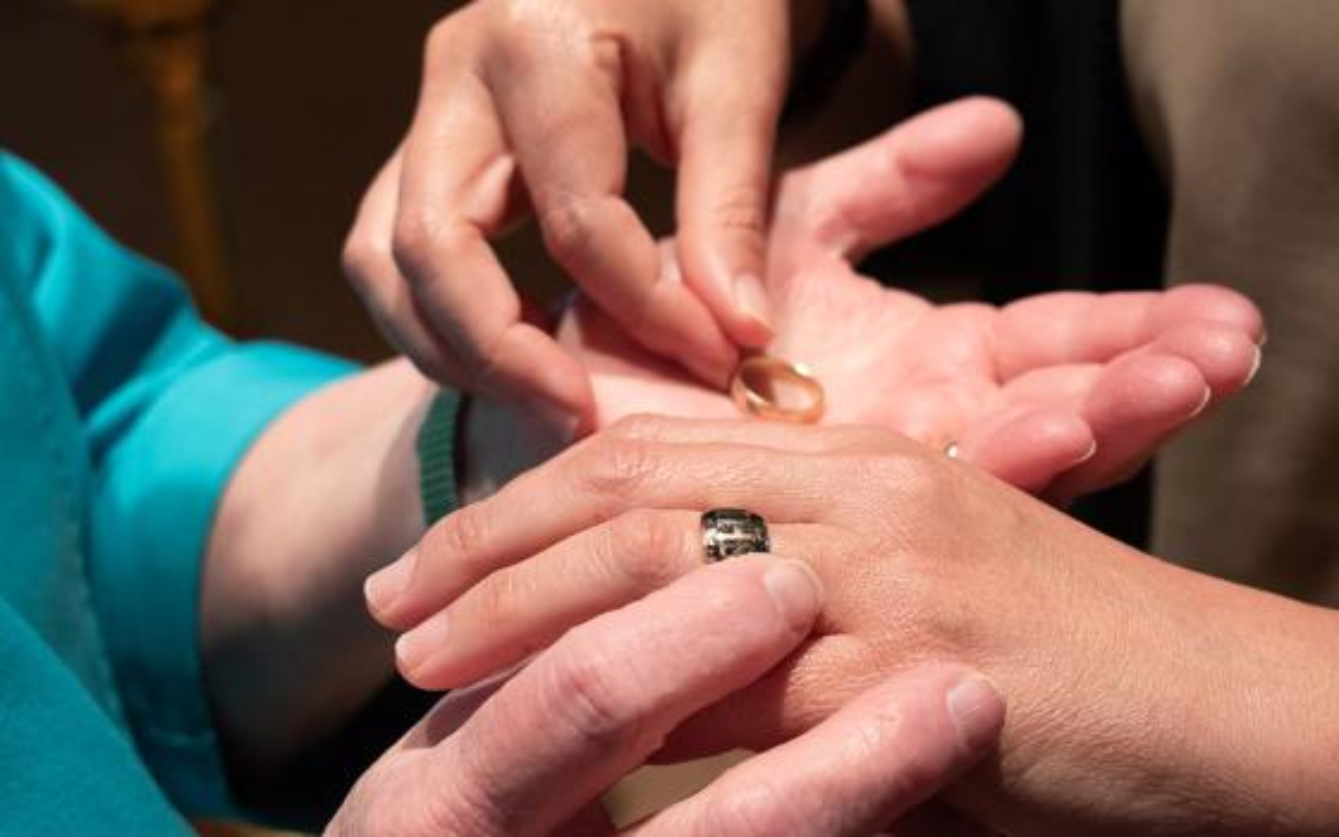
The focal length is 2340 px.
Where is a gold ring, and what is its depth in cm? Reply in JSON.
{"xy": [775, 390], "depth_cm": 50.5}
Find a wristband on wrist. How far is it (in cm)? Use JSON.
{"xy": [441, 455], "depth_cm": 52.5}
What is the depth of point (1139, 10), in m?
0.529
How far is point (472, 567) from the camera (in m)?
0.426
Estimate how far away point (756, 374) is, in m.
0.506
